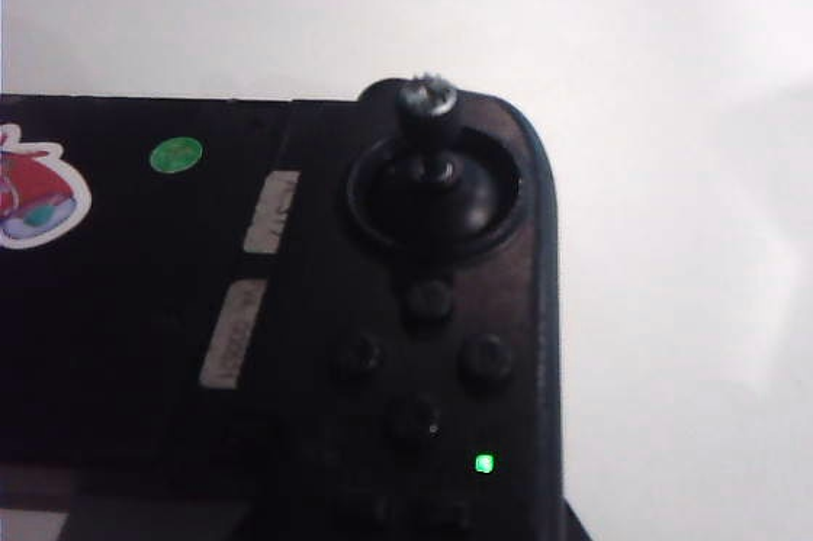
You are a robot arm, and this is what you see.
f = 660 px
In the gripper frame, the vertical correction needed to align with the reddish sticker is 0.025 m up.
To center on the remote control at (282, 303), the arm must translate left.
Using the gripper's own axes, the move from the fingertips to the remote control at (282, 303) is 0.020 m left, 0.024 m up and 0.017 m forward.
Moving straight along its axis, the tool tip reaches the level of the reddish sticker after 0.050 m.
